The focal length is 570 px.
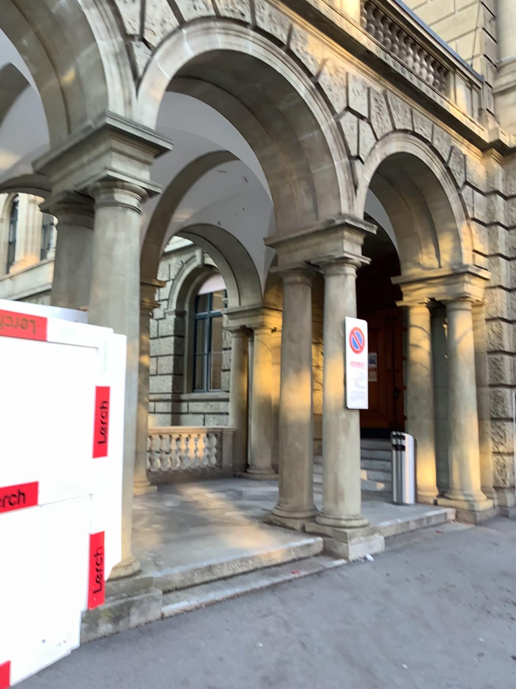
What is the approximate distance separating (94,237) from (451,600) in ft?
13.3

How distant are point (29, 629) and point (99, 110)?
373 cm

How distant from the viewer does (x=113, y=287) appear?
435cm

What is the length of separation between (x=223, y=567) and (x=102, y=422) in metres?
1.79

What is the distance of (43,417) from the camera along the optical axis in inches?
139

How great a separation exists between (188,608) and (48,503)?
59.0 inches

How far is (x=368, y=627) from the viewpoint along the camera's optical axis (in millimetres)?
4055

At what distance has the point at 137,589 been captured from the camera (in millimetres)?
4172

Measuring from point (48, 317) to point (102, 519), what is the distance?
1.47 metres

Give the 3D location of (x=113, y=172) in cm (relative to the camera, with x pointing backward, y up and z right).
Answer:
(-445, 128, -112)

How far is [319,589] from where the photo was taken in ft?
15.8

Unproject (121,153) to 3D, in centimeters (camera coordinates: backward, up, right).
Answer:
(-450, 144, -107)

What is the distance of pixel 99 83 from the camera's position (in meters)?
4.56

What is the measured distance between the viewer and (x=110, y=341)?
409cm

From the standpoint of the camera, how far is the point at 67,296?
4789 millimetres

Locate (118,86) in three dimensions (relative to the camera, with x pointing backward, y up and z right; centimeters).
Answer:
(-456, 200, -111)

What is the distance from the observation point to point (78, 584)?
3797 mm
